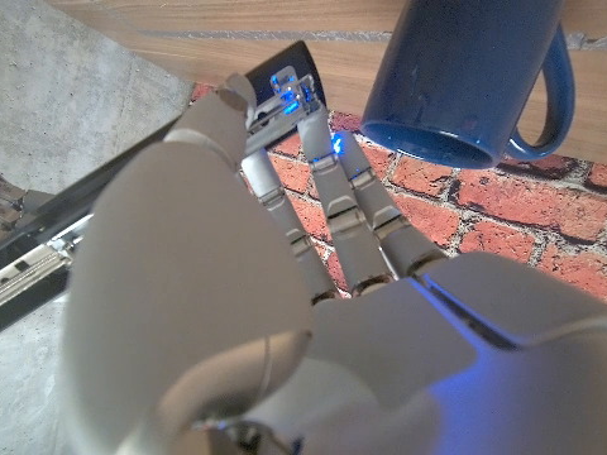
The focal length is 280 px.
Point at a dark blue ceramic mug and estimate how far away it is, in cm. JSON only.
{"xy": [473, 46], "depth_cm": 14.2}
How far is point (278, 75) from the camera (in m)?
0.126
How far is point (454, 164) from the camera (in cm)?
19.2
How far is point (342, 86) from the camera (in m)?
0.447
